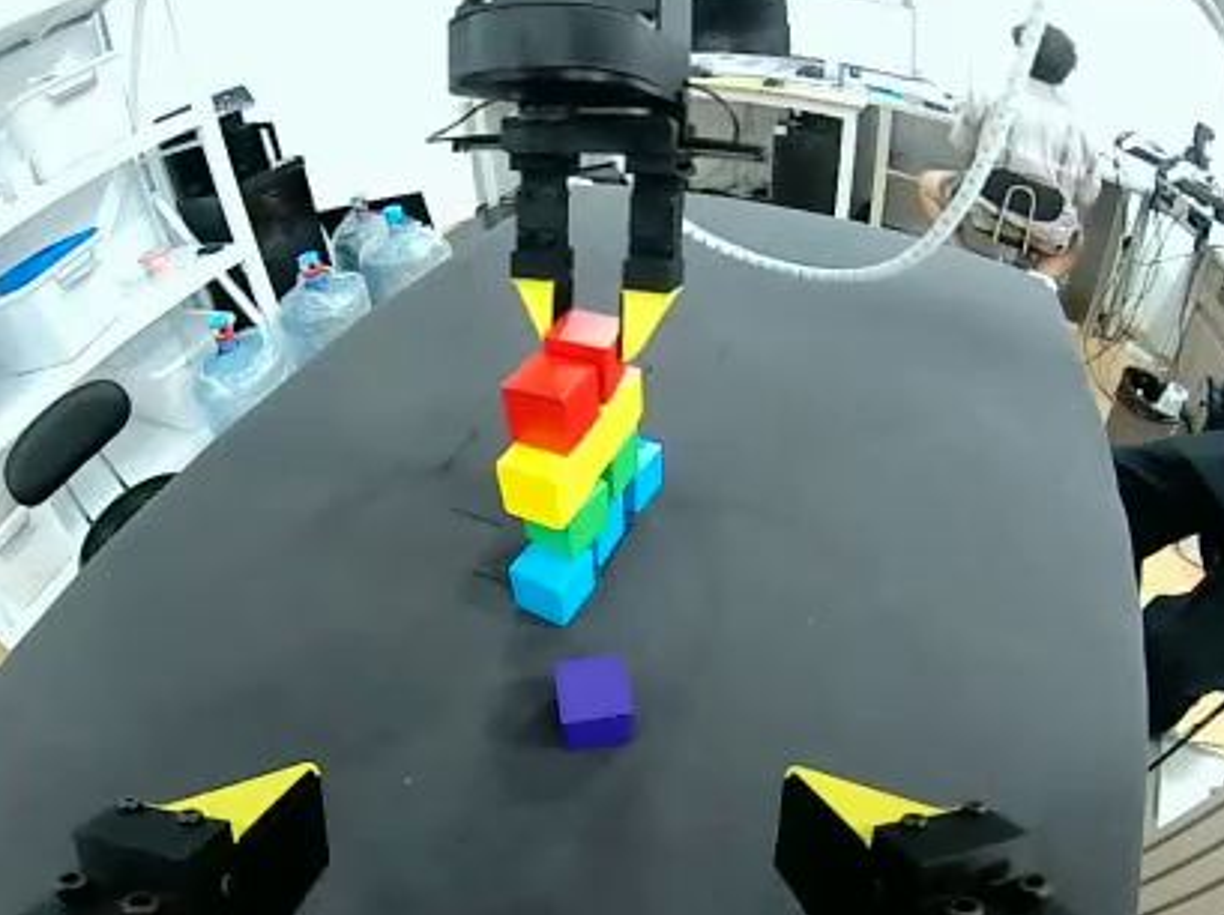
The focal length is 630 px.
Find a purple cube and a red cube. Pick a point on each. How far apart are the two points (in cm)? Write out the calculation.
Purple cube: pixel (591, 683), depth: about 26.0 cm
Red cube: pixel (552, 399), depth: about 24.7 cm
Gap across the image: about 11.7 cm
Depth gap = 26.0 - 24.7 = 1.3 cm
Straight-line distance = sqrt(gap across the image^2 + depth gap^2) = sqrt(11.7^2 + 1.3^2) = 11.8 cm
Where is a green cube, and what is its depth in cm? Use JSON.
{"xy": [570, 539], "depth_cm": 28.9}
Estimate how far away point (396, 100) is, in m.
2.094
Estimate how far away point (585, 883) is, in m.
0.229
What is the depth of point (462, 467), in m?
0.406
